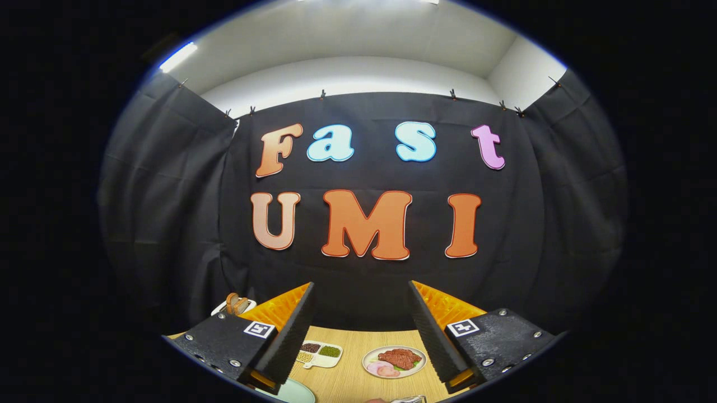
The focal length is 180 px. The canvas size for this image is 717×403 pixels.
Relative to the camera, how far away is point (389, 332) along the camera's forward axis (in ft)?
1.943

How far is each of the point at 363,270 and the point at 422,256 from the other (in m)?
0.238

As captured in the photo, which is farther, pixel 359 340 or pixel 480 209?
pixel 480 209

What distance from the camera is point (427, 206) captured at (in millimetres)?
680

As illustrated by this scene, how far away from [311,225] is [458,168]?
675 mm

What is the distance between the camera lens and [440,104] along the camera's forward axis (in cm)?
71.5

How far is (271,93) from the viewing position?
0.913 m

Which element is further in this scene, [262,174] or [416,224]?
[262,174]

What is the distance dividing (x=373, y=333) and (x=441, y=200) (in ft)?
2.272

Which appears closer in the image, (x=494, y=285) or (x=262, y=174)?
(x=494, y=285)

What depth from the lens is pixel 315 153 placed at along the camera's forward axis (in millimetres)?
772

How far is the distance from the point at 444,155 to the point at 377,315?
2.747 feet

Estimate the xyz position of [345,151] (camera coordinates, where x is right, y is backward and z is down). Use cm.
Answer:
(-7.2, -75.2, -28.2)

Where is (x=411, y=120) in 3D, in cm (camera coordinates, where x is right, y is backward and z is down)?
(22.2, -72.6, -46.0)

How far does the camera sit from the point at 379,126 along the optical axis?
74.2 cm

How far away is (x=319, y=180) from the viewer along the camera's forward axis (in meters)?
0.755

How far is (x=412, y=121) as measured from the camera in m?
0.725
